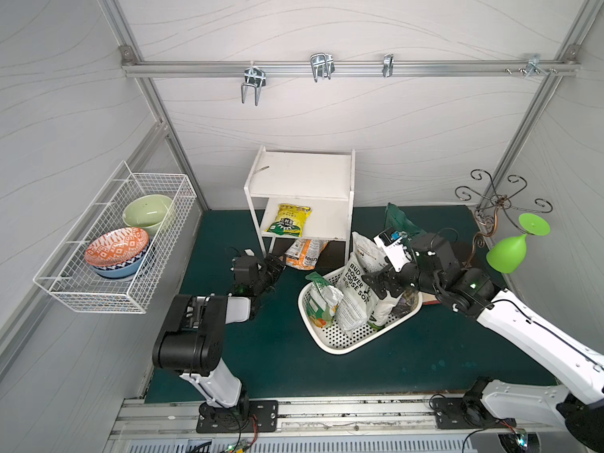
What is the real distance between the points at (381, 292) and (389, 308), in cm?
20.1
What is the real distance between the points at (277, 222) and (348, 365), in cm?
46.6
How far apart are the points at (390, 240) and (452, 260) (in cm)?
13.2
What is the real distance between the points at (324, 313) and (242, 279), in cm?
25.0
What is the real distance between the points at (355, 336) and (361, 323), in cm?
7.8
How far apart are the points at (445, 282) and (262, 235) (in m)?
0.588
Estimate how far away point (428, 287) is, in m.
0.576
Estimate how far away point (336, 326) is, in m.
0.904
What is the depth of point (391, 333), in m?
0.837
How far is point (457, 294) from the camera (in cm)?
51.5
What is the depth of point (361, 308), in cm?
82.7
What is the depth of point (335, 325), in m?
0.907
